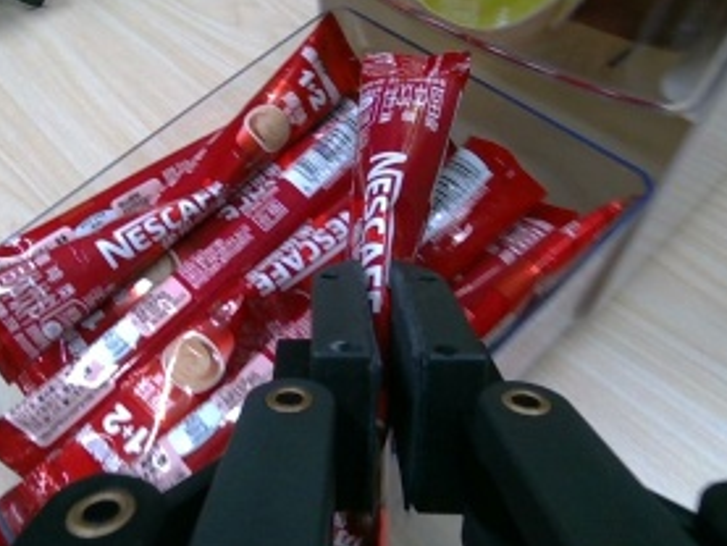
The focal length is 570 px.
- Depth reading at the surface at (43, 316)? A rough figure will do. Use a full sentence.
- The z-distance from the camera to the surface at (43, 316) is 139 millimeters.
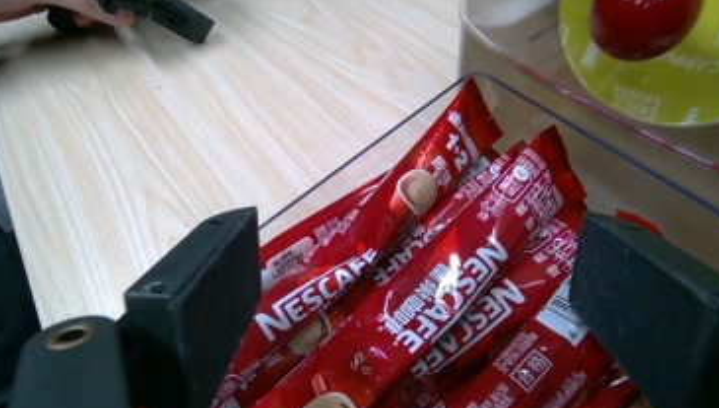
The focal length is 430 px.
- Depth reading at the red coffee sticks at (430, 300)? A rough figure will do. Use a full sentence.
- The z-distance from the camera to the red coffee sticks at (430, 300) is 114 millimeters.
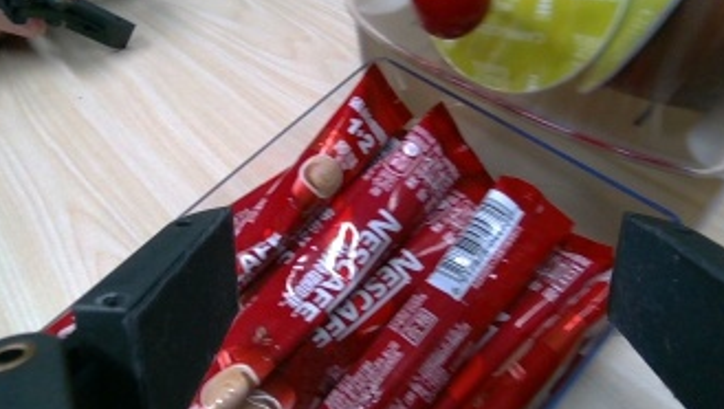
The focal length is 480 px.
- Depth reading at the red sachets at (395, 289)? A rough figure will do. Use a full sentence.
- The z-distance from the camera to the red sachets at (395, 289) is 141 millimeters.
